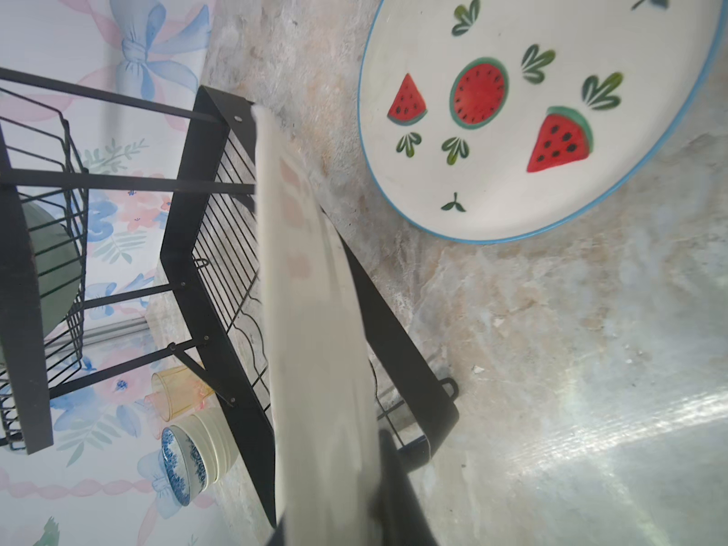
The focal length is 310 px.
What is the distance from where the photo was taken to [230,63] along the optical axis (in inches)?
15.71

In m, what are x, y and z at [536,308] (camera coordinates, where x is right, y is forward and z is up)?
(0.120, 0.221, -0.023)

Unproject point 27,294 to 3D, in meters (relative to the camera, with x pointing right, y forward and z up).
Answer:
(-0.177, 0.152, -0.010)

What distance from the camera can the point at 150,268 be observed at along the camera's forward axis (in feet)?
2.395

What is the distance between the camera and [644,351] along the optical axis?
0.620ft

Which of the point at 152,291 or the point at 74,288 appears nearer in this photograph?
the point at 74,288

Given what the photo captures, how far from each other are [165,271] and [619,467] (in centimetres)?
55.9

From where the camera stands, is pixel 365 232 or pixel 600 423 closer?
pixel 600 423

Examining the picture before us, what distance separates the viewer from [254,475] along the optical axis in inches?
15.74

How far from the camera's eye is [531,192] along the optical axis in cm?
20.4

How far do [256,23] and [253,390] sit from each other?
1.490ft

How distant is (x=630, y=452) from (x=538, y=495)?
7.5 cm

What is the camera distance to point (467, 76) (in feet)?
0.711

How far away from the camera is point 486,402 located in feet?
0.832

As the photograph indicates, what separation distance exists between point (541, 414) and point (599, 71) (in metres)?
0.208

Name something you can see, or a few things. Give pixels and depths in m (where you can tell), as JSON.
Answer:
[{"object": "cream plate", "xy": [310, 307]}, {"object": "watermelon plate", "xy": [528, 118], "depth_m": 0.199}]

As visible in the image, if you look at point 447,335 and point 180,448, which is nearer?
point 447,335

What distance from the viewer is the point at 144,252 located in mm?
681
